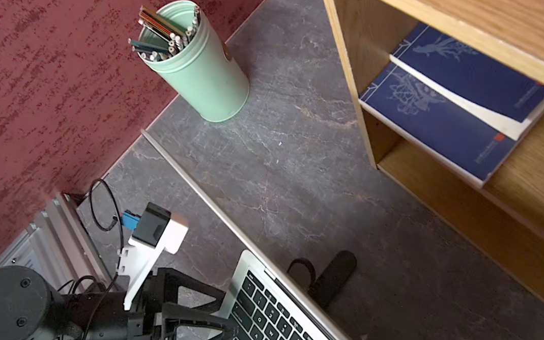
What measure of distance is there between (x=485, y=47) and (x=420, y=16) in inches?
1.43

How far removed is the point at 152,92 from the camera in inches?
28.37

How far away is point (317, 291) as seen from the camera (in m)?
0.450

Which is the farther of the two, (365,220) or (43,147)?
(43,147)

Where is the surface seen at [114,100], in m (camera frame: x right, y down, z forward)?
(-0.296, -0.123, 0.679)

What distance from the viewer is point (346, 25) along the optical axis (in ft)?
0.835

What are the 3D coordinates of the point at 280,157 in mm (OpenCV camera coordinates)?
(16, -19, 553)

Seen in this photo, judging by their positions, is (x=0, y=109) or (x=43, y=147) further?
(x=43, y=147)

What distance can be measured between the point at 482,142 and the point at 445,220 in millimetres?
175

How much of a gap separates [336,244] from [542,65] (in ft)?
1.186

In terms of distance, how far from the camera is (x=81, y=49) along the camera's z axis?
0.593 m

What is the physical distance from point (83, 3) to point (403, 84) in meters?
0.510

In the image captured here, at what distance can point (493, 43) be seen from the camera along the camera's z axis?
0.146m

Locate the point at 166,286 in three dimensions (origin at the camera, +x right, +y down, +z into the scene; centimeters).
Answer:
(-11.2, 11.8, 38.0)

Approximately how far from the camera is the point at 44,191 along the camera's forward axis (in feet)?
2.261

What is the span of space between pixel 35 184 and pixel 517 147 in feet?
2.480

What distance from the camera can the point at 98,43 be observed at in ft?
1.989

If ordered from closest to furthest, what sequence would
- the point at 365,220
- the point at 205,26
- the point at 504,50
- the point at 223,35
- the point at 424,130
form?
the point at 504,50, the point at 424,130, the point at 365,220, the point at 205,26, the point at 223,35

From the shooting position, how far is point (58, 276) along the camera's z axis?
0.634m

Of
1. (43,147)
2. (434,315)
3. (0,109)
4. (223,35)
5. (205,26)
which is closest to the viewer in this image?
(434,315)

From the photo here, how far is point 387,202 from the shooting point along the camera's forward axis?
46.2 centimetres

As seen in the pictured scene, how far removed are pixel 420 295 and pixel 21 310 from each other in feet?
1.316

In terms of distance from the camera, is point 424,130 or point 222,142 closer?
point 424,130
